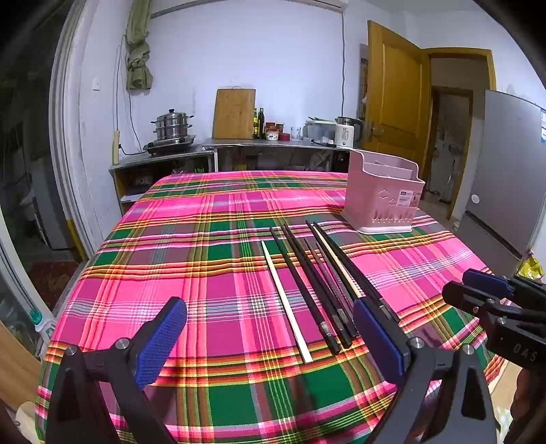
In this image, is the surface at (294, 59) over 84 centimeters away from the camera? yes
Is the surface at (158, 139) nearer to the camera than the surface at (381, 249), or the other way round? the surface at (381, 249)
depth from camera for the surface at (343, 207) about 45.6 centimeters
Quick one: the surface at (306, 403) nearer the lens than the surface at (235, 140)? yes
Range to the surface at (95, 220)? about 96.9 centimeters
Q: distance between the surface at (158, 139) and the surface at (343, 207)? about 134.5 centimeters
